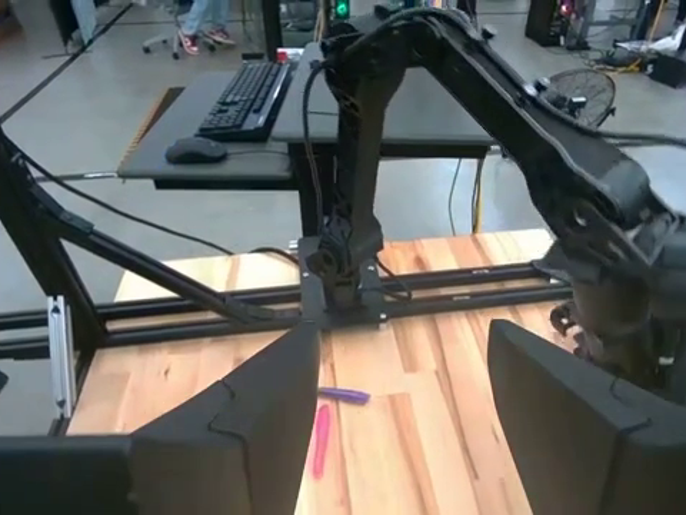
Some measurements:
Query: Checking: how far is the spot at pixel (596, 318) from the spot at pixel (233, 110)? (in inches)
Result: 37.1 inches.
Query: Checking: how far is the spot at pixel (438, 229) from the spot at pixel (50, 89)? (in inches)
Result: 143.2 inches.
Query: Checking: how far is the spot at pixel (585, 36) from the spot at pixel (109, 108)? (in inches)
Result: 176.8 inches.
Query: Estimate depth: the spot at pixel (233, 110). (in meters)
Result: 1.089 meters.
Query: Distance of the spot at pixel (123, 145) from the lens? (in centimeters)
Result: 315.7 centimeters.
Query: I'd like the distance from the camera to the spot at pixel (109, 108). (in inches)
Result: 143.9 inches.
